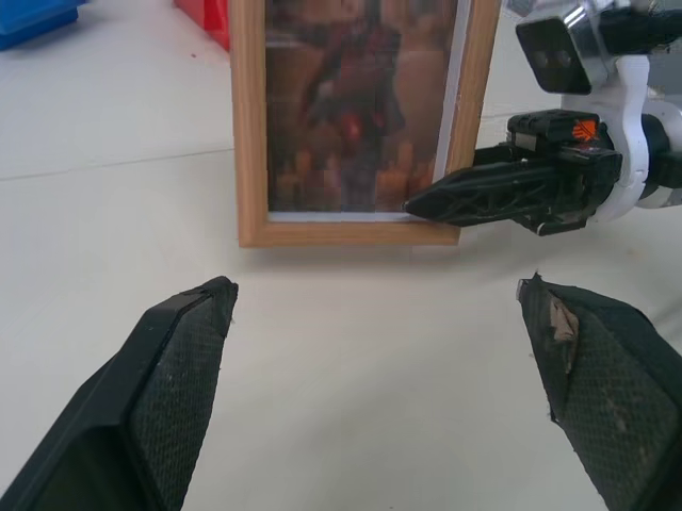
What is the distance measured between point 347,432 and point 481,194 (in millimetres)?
126

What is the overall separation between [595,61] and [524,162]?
5.4 centimetres

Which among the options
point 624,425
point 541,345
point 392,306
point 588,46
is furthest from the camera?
point 392,306

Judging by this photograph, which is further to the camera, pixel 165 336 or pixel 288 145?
pixel 288 145

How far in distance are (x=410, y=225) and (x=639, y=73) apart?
0.128m

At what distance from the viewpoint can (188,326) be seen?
0.077 metres

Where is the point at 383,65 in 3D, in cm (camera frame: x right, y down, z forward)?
(2.0, -9.3, 20.3)

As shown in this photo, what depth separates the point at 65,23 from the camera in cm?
40.3

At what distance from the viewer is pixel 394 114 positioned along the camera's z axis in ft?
0.699

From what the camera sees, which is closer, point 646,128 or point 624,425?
point 624,425

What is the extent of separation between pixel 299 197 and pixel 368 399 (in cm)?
10.8

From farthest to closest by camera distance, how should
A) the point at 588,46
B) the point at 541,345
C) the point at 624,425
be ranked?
the point at 588,46, the point at 541,345, the point at 624,425

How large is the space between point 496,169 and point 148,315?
18.2cm

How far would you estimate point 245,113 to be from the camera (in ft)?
0.655

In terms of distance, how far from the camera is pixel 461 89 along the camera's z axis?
207 millimetres

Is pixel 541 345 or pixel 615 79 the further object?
pixel 615 79

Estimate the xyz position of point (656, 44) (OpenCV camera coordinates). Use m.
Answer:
(0.139, -0.094, 0.182)

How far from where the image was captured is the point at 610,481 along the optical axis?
6.8cm

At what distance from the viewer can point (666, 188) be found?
0.716 feet

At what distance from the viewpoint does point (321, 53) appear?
0.197 meters

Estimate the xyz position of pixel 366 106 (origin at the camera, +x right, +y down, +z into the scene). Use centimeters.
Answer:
(1.3, -7.6, 21.0)

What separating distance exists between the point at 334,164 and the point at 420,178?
47mm

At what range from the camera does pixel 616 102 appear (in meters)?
0.202
